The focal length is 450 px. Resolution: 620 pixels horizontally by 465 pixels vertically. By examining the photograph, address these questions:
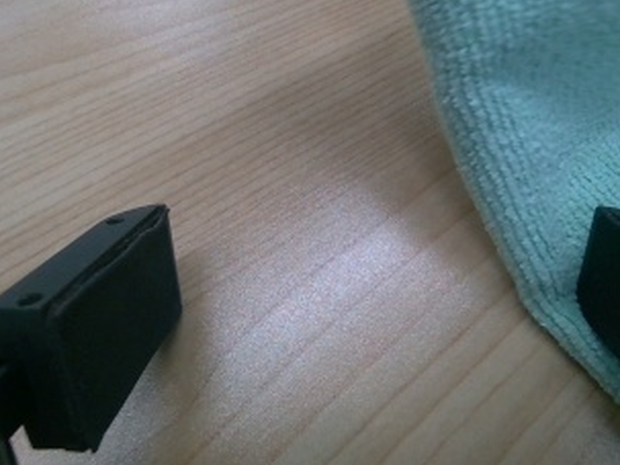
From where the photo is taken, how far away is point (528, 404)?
87 millimetres

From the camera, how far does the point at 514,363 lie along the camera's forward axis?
91 millimetres

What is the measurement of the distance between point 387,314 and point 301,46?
0.082 metres

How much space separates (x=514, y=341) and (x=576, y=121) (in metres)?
0.053

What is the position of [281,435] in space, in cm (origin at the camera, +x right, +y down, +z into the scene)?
(-0.5, 4.0, 8.8)

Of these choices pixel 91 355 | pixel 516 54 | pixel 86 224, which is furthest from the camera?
pixel 86 224

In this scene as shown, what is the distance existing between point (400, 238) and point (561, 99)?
0.160ft

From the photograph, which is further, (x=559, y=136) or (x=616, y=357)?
(x=559, y=136)

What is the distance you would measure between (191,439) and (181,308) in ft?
0.088

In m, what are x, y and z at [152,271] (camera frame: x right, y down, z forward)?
(-0.028, 0.007, 0.082)

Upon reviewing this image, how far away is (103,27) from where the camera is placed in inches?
5.38

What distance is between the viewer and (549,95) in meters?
0.095

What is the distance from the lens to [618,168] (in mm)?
96

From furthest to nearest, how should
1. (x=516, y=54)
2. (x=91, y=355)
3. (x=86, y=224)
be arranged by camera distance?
(x=86, y=224) > (x=516, y=54) > (x=91, y=355)

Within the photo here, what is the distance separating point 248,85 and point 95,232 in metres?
0.065

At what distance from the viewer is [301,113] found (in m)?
0.120

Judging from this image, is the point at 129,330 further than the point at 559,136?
No

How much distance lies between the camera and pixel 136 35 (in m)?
0.135

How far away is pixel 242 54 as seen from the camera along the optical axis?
0.130m

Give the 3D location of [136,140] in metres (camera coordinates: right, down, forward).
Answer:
(-0.045, -0.024, 0.119)

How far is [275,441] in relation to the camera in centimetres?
8.8

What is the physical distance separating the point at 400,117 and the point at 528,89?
34 millimetres

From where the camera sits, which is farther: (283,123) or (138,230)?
(283,123)
